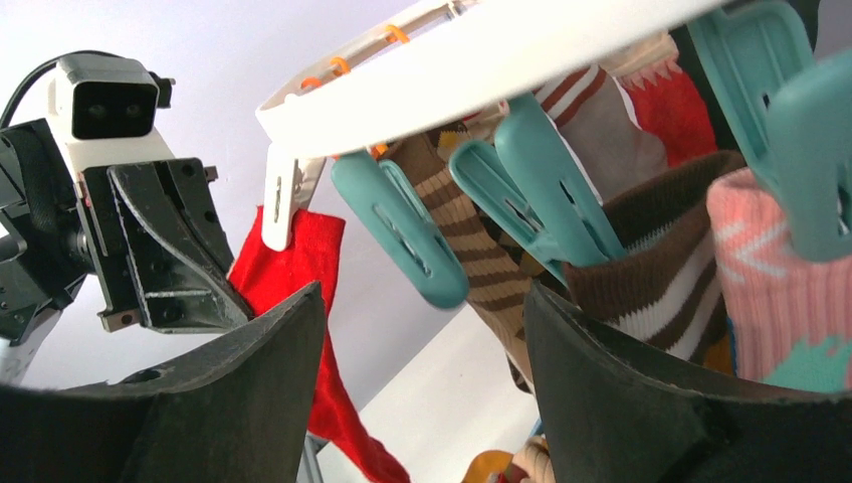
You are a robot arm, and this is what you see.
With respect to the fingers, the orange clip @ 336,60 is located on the left.
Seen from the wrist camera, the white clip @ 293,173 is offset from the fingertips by six centimetres to the left.
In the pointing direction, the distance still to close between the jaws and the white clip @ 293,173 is six centimetres.
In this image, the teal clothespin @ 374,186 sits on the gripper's left.
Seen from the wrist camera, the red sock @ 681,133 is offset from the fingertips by twenty-three centimetres to the right.
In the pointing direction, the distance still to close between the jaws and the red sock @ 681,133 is twenty-four centimetres.
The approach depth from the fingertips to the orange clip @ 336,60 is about twenty centimetres.
